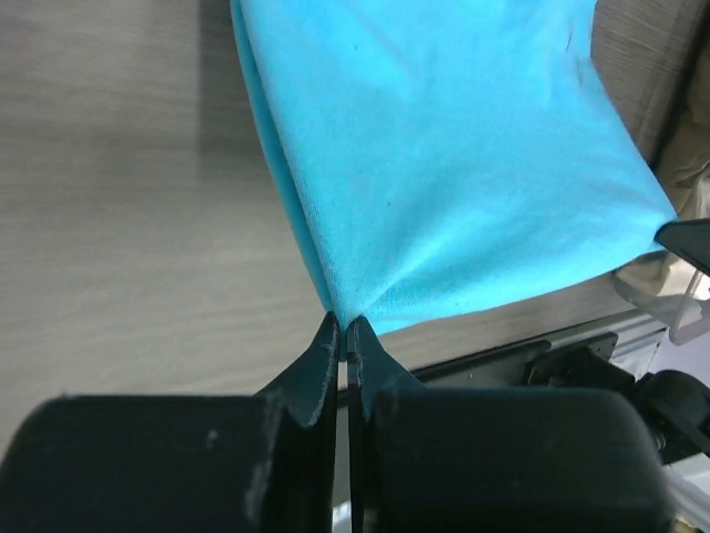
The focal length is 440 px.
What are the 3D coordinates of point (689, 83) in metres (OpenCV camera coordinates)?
(0.336, -0.187, 0.435)

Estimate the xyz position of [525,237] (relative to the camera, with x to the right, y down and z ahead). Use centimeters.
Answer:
(8.4, -1.6, 21.6)

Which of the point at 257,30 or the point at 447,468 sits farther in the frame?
the point at 257,30

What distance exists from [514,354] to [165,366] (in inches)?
13.41

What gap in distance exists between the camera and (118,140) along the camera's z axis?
18.1 centimetres

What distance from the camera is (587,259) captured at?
22.7 centimetres

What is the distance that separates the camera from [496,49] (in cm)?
25.7

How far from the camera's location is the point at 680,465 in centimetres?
41.0

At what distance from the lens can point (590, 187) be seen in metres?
0.257

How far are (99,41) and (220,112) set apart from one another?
0.052 metres

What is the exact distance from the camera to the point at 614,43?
34.6 cm

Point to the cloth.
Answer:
(444, 167)

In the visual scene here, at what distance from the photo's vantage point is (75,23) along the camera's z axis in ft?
0.522

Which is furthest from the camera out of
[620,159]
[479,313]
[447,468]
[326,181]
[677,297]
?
[677,297]

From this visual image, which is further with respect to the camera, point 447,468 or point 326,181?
point 326,181

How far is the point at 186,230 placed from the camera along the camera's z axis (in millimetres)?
211

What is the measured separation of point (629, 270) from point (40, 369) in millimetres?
555

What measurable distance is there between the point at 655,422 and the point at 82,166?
513 millimetres
